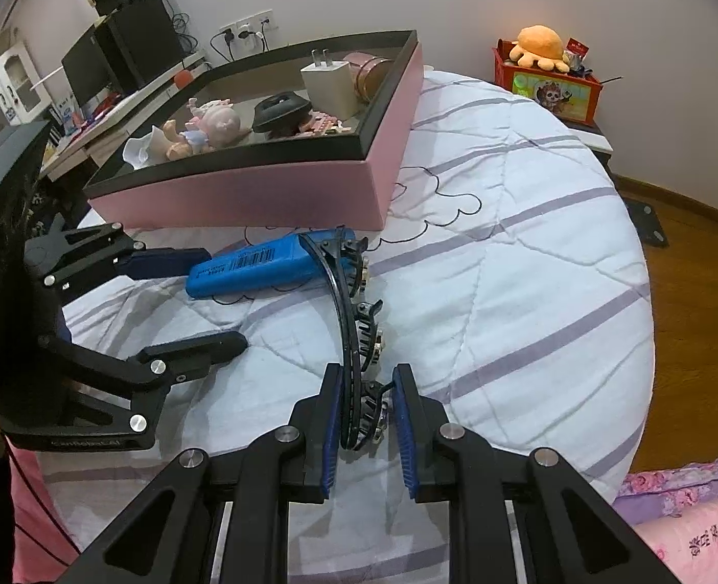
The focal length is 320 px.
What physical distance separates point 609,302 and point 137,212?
32.4 centimetres

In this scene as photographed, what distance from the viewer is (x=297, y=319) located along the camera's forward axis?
146 millimetres

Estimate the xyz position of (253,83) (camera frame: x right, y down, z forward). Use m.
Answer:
(-0.132, -0.257, 0.312)

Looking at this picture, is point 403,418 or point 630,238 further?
point 630,238

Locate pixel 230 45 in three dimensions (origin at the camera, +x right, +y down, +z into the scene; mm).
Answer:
(-518, -984, 892)

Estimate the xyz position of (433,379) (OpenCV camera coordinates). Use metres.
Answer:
(0.029, 0.034, 0.119)

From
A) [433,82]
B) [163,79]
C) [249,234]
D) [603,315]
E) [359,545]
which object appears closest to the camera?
[359,545]

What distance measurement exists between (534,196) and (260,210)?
16.1 cm

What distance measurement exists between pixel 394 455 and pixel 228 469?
0.063 metres

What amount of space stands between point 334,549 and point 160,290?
0.597 ft

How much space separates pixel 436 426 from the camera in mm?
82

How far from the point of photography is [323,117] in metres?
0.200

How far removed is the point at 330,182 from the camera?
0.475ft

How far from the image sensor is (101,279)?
13.4cm

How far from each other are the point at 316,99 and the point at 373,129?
0.135m

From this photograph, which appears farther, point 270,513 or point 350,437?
point 350,437

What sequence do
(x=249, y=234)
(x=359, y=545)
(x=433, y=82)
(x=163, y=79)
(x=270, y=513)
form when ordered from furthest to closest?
(x=163, y=79) → (x=433, y=82) → (x=249, y=234) → (x=359, y=545) → (x=270, y=513)

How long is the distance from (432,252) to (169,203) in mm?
178

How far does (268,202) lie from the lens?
166 mm

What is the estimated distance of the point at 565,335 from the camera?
11.4 centimetres

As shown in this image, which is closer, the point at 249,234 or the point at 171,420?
the point at 171,420

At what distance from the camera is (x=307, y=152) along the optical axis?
133 mm

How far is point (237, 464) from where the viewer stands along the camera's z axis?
0.222 ft
